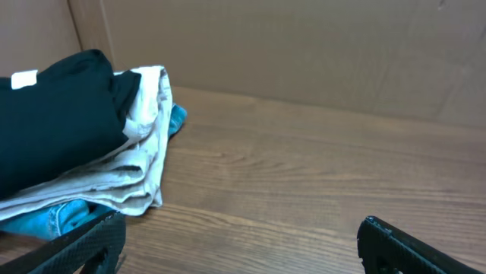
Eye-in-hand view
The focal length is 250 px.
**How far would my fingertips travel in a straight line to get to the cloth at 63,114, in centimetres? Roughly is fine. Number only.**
22

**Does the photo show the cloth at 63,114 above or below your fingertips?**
above

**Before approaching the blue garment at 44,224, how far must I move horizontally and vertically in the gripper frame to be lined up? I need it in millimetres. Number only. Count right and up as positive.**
[-186, -101]

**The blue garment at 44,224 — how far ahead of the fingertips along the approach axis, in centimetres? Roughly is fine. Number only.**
10

